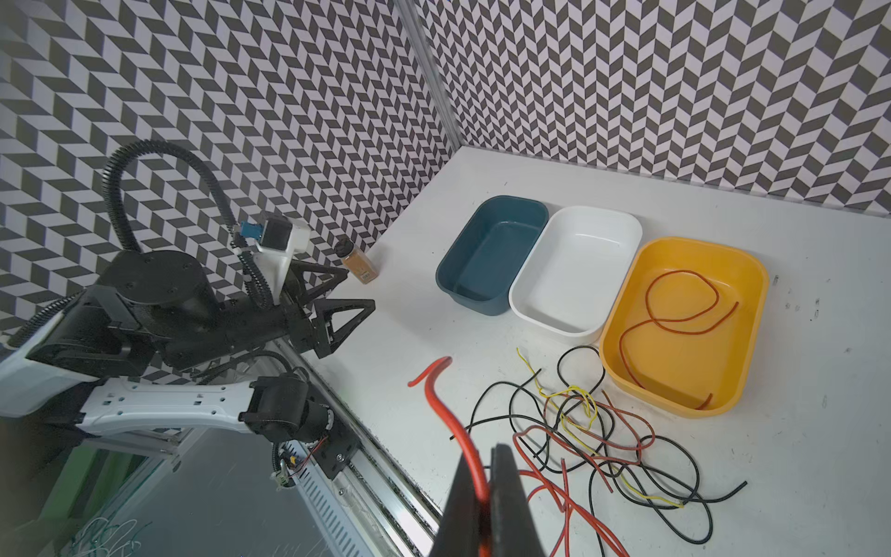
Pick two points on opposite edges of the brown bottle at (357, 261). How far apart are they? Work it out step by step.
Actual span ≈ 11.8 cm
Opposite edges: (338, 242), (373, 278)
Span in pixels = √((373 − 338)² + (278 − 242)²) = 50 px
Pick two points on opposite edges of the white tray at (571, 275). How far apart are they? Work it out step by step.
Actual span ≈ 24.9 cm
Opposite edges: (546, 330), (601, 209)
Span in pixels = √((601 − 546)² + (330 − 209)²) = 133 px
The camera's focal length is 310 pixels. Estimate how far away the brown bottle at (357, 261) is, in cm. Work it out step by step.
Distance = focal length × actual span ÷ span in pixels = 310 × 11.8 ÷ 50 = 73.2 cm
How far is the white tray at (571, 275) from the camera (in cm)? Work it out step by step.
Distance = focal length × actual span ÷ span in pixels = 310 × 24.9 ÷ 133 = 58.0 cm
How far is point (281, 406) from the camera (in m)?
0.421
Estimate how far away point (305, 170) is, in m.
0.710
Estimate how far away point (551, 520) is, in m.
0.400
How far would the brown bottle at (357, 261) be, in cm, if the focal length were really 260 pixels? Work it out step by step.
Distance = focal length × actual span ÷ span in pixels = 260 × 11.8 ÷ 50 = 61.4 cm
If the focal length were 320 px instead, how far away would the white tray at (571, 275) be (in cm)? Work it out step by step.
Distance = focal length × actual span ÷ span in pixels = 320 × 24.9 ÷ 133 = 59.9 cm
